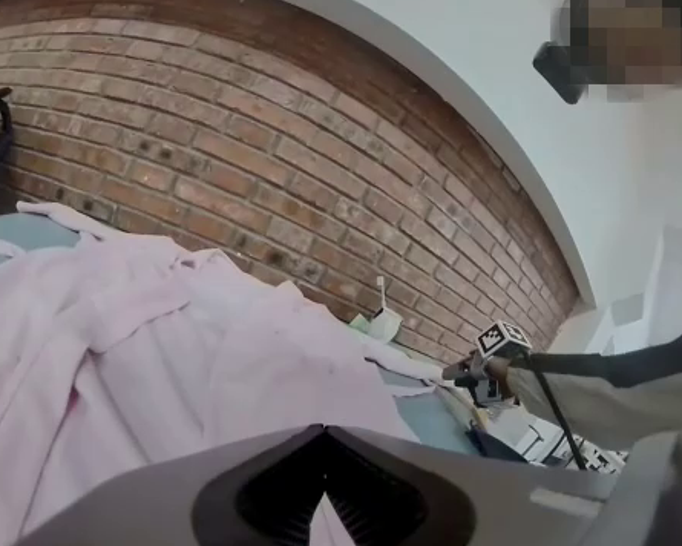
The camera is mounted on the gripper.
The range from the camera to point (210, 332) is 25.3 cm.
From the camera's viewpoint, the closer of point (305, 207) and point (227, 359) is point (227, 359).
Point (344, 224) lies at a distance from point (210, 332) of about 42.4 cm.
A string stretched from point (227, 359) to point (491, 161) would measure 88.4 cm.
